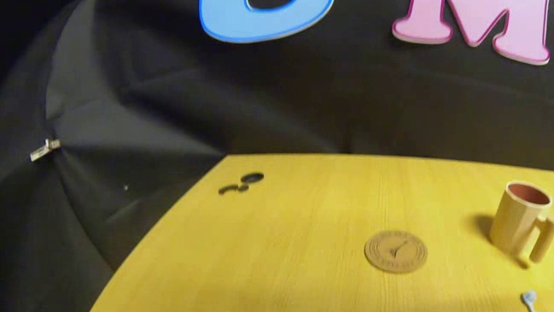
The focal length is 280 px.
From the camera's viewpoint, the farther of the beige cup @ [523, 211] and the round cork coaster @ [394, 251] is the round cork coaster.
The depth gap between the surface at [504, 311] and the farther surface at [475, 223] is 176 mm.
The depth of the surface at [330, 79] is 588 mm.
